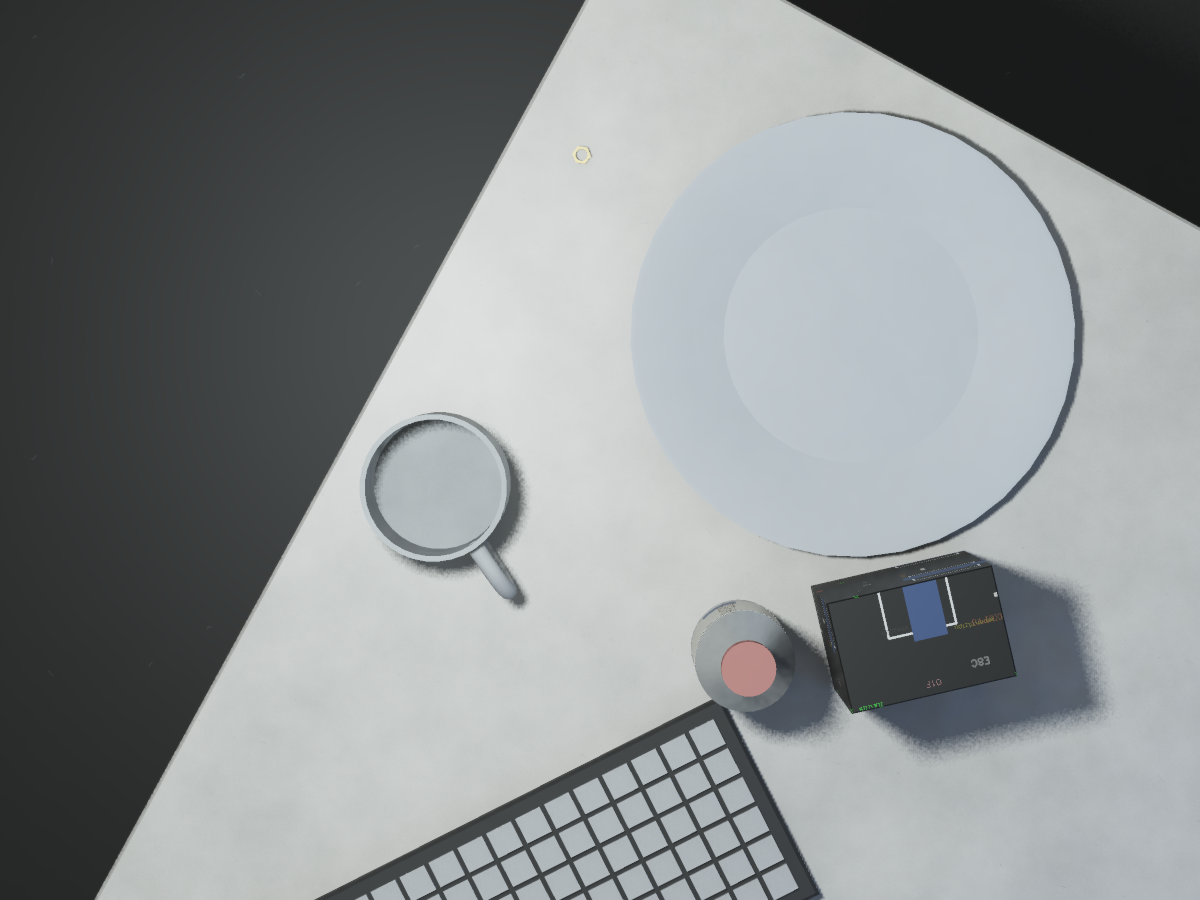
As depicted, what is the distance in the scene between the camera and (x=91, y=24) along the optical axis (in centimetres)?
283.7

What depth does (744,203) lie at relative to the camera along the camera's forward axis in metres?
2.170

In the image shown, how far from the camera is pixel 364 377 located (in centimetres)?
284.3

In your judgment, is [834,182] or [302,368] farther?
[302,368]

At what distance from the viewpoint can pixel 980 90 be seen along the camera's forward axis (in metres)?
2.837

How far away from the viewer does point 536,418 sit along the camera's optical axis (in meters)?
2.185

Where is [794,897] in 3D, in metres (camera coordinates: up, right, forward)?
(-0.263, 0.114, 2.177)

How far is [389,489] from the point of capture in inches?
85.89

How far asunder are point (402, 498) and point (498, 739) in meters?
0.153

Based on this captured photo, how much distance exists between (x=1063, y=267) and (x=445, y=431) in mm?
374

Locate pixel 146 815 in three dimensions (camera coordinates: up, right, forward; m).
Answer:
(-0.216, -0.268, 2.191)

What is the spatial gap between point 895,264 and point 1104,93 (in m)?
0.712

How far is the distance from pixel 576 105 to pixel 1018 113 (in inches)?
29.12

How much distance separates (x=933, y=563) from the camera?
2.139 meters

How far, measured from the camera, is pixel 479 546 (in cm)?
211.1

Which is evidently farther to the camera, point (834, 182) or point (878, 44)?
point (878, 44)
